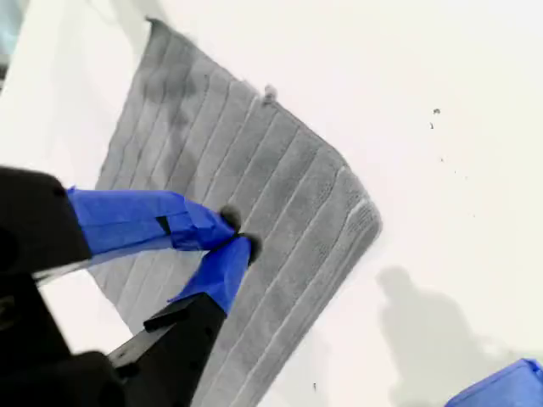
distance from the spot at pixel <24, 145> to the spot at pixel <457, 38>, in cm? Digits only.
64.4
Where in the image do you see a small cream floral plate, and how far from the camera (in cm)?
Not found.
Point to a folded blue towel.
Not visible.
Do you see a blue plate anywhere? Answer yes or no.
No.
What's the camera's distance to the towel at <280, 170>, in cm? Digits only.
29.4
